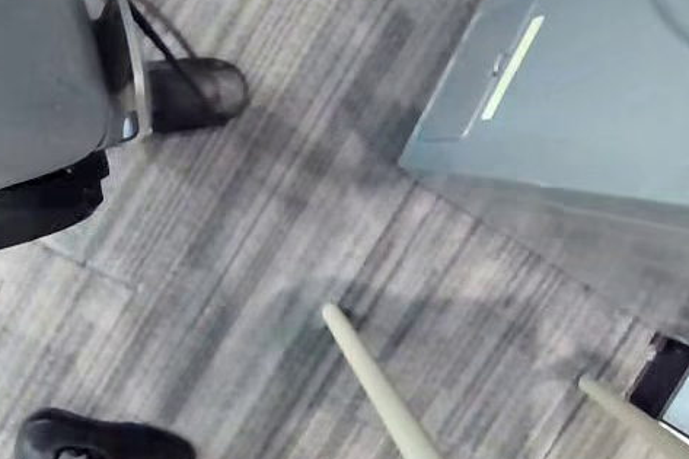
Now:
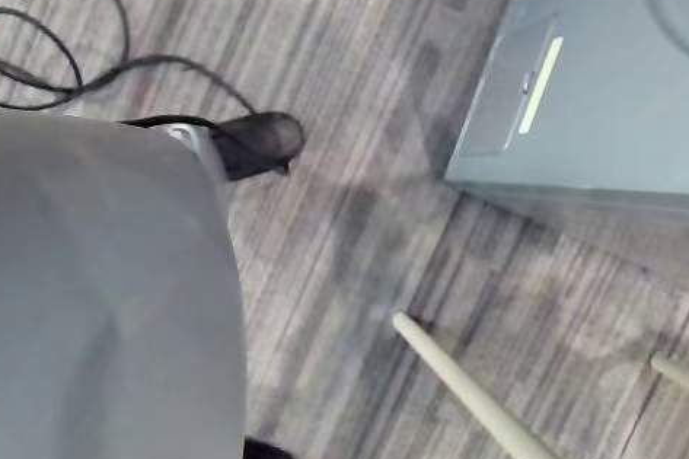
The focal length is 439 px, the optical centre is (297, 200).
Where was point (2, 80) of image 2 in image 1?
out of view
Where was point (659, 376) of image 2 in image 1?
[584, 397]
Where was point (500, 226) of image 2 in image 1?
[449, 223]
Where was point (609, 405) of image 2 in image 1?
[531, 422]
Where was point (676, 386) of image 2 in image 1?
[599, 409]
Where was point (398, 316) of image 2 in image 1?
[328, 307]
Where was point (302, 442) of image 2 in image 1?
[206, 432]
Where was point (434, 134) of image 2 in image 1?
[394, 114]
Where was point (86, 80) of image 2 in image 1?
out of view
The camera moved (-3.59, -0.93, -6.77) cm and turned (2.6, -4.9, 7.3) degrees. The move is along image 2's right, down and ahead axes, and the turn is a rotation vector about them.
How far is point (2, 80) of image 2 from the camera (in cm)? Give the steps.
In image 1: out of view, so can't triangulate
Estimated depth ≈ 58.0 cm
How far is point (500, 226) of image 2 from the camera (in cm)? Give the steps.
In image 1: (449, 223)
Lens distortion: small
With the camera's turn undone = (449, 223) rotated by (-2.6, 4.9, -7.3) degrees = (496, 221)
Shift in y = 221 - 226 = -5 px, too small to triangulate
Estimated depth ≈ 62.8 cm
